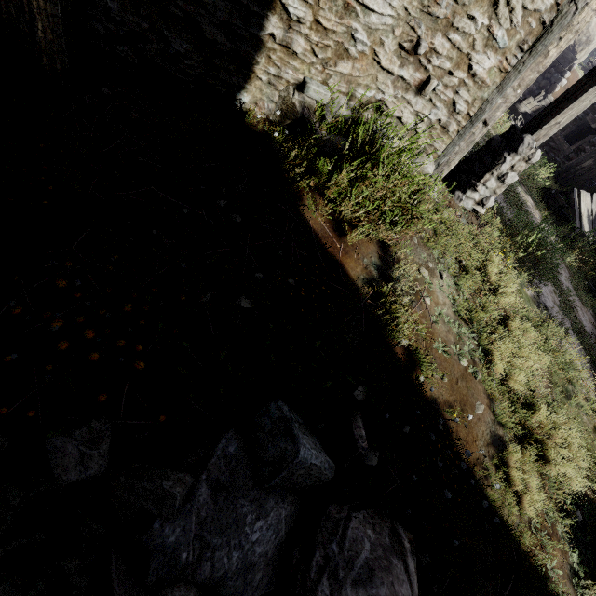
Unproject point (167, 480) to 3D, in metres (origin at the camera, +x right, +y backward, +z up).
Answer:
(-0.63, -1.44, -0.88)

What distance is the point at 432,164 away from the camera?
453 cm

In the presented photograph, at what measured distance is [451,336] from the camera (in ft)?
11.3

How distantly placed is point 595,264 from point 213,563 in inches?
462

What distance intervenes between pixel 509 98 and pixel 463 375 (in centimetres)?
361

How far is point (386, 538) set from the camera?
1892 mm

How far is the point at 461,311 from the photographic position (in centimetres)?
371

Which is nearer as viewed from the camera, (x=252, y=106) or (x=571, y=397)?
(x=252, y=106)

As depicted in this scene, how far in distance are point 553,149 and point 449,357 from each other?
15.8 m

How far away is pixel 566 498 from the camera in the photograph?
332cm

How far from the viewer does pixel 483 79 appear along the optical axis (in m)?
3.67

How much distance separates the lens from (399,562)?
1.76 m

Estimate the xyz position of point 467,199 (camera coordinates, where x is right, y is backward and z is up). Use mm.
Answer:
(3016, -5289, 1744)

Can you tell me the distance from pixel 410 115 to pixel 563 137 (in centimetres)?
1464

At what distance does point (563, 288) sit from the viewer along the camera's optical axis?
6324 mm

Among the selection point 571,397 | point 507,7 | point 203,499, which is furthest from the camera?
point 571,397

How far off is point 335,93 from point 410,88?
928 millimetres

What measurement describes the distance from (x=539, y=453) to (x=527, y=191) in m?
8.22

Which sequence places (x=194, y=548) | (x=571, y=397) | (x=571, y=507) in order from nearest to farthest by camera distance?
1. (x=194, y=548)
2. (x=571, y=507)
3. (x=571, y=397)

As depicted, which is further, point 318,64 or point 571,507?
point 571,507

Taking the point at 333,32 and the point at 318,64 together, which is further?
the point at 318,64

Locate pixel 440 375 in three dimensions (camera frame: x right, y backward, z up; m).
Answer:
(1.44, -3.01, -0.79)

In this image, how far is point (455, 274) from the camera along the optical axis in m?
3.99
